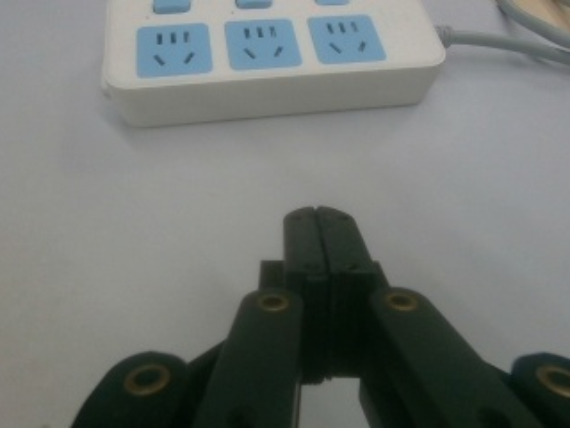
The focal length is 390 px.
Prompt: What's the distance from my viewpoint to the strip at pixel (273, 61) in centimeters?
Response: 18

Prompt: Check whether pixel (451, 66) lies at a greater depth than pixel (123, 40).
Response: Yes.

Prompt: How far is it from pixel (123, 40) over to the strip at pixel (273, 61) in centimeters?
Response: 7

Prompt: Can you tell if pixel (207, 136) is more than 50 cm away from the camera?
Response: No.

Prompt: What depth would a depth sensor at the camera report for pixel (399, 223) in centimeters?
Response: 18

